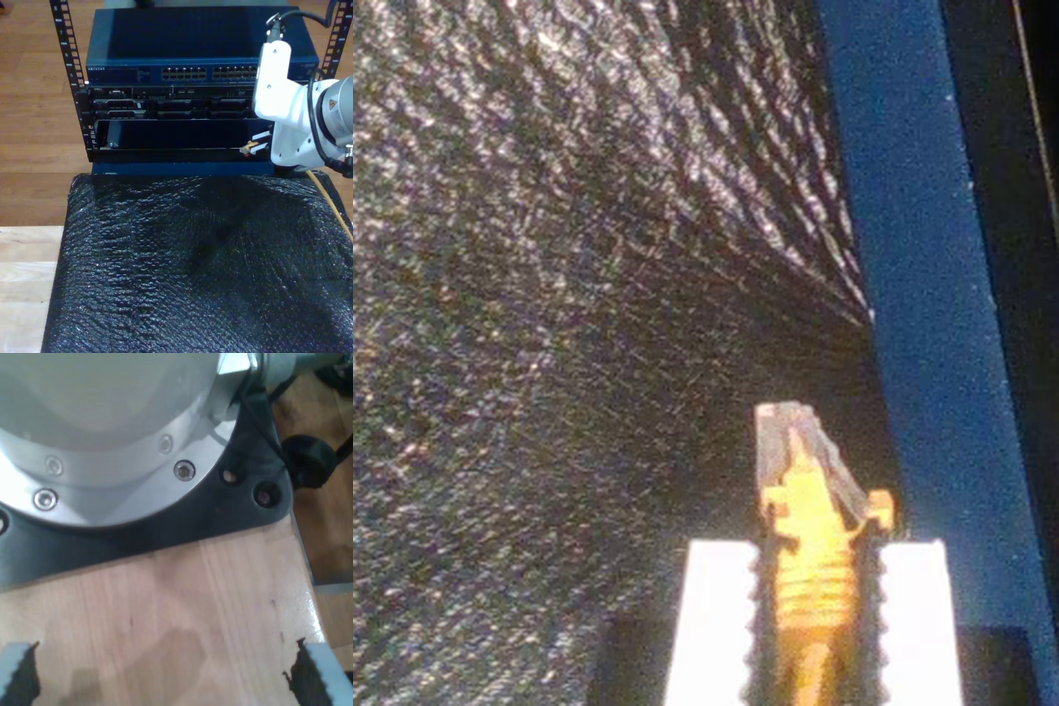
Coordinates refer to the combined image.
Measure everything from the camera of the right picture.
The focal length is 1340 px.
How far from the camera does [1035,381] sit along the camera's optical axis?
0.472m

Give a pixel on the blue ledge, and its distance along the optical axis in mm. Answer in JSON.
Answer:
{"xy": [916, 268], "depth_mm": 467}

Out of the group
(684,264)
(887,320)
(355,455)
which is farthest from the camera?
(887,320)

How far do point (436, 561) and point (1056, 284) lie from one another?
230 millimetres

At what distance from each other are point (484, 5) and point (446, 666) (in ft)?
0.587

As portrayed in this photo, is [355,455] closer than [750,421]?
Yes

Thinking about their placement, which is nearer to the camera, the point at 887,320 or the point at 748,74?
the point at 748,74

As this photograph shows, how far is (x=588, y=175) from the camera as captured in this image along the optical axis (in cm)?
39.2

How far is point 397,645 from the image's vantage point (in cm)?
35.7

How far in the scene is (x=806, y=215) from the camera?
0.422m

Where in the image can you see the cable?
[808, 645]

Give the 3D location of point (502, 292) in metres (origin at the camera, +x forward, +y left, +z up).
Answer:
(0.379, 0.056, 0.017)

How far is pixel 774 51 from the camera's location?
1.378 ft

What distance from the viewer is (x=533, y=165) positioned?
1.263 feet

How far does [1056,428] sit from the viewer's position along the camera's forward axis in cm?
46.8

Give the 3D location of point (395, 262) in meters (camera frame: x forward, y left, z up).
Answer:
(0.368, 0.082, 0.024)

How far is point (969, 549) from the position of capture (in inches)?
18.42

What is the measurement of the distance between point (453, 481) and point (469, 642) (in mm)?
42

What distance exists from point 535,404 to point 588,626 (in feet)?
0.206
